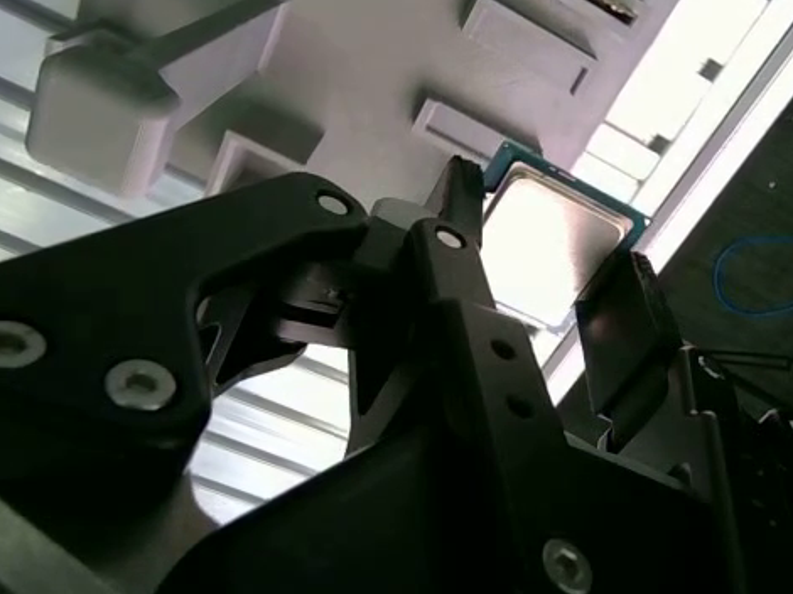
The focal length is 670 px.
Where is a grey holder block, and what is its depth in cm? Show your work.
Pixel: (493, 26)
Opposite edges: (470, 11), (583, 77)
Size in pixels = sqrt((583 - 470)^2 + (77 - 11)^2) = 131 px
True size ≈ 5.4 cm
Distance = focal length * true size / size in pixels = 670 * 5.4 / 131 = 27.6 cm
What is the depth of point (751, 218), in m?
1.28
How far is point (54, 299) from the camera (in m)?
0.07
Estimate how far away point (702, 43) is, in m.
0.29
